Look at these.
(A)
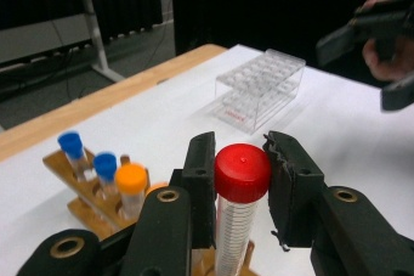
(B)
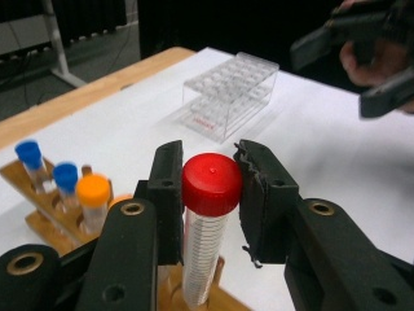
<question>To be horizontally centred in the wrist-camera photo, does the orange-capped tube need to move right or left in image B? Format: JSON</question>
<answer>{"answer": "right"}</answer>
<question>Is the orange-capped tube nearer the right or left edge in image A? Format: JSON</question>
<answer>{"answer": "left"}</answer>
